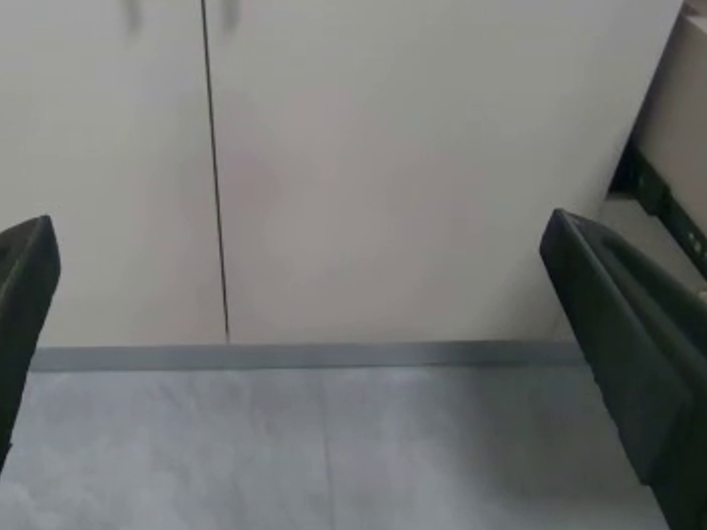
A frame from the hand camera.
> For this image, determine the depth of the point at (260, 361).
About 38 inches.
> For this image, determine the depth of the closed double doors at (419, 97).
About 25 inches.
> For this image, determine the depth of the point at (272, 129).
About 25 inches.
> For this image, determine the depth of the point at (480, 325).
About 35 inches.
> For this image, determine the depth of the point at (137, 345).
About 33 inches.
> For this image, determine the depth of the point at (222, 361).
About 38 inches.
